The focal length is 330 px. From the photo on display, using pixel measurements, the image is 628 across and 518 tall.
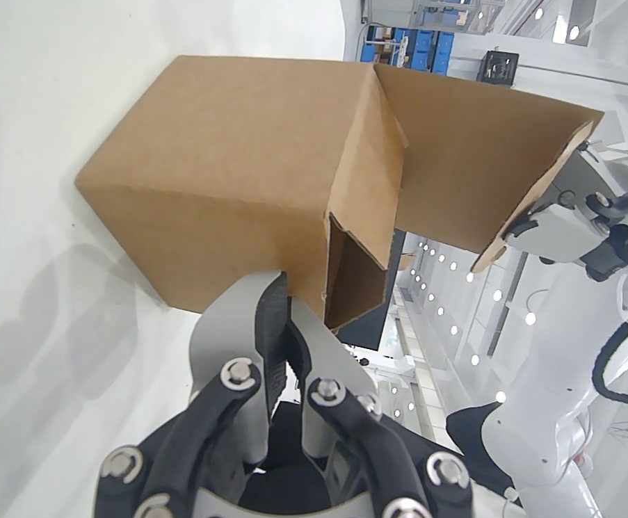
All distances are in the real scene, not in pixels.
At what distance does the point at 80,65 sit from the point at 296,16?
0.27 metres

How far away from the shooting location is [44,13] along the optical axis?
8.3cm

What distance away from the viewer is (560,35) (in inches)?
247.06

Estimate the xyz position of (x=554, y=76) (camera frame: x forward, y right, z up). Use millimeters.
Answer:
(6445, 4303, 3273)

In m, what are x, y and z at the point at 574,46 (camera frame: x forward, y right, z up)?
(6.170, 4.501, 3.680)

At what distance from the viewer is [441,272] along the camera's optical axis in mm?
7010

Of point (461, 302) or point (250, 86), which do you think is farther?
point (461, 302)

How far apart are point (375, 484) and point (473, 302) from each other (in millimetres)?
6982

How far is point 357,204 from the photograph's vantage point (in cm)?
11.9

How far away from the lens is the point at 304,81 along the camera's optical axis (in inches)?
5.40

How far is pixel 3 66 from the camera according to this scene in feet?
0.24

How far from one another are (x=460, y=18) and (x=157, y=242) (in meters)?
7.54

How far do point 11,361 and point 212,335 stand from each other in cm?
5.7

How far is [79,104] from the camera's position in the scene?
0.10m

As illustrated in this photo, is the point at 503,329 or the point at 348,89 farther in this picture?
the point at 503,329

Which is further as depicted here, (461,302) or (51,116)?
(461,302)

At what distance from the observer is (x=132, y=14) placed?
0.380 feet
